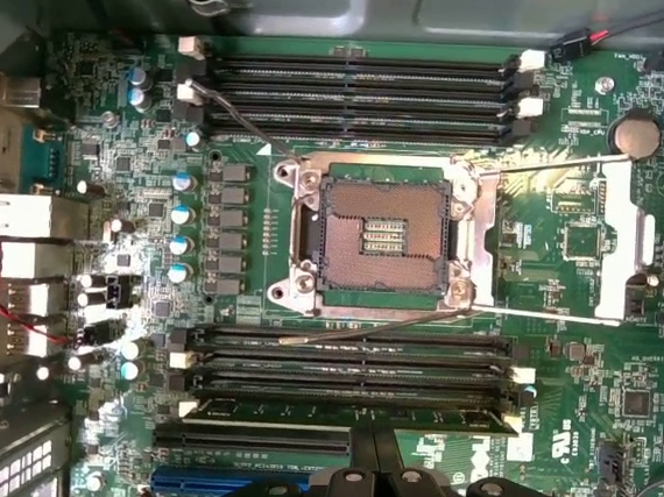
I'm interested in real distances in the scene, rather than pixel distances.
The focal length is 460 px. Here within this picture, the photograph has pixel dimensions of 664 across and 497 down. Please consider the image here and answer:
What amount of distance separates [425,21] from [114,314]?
194mm

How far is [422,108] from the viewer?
21.1 cm

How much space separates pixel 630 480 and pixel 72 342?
0.268 m

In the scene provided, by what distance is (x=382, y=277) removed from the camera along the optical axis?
0.210 meters

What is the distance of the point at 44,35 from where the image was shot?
0.217 m

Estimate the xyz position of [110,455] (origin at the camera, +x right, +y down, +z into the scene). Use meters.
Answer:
(-0.105, 0.098, 0.213)

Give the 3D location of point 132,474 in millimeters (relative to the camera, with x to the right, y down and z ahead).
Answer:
(-94, 107, 212)

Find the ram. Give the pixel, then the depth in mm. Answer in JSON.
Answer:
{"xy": [338, 414], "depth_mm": 192}

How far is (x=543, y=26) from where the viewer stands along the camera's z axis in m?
0.199

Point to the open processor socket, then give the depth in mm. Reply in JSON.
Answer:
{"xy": [383, 238], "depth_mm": 212}

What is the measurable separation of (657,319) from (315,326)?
0.516 ft

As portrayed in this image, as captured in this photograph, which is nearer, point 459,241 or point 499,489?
point 499,489

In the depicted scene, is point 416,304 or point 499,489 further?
point 416,304

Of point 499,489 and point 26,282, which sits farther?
point 26,282

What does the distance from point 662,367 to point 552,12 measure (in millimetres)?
166

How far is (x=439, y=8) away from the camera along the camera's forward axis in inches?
7.54

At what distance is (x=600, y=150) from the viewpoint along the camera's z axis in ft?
0.693

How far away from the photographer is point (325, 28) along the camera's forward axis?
0.213 metres

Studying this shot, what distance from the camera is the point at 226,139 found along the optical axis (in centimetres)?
21.6
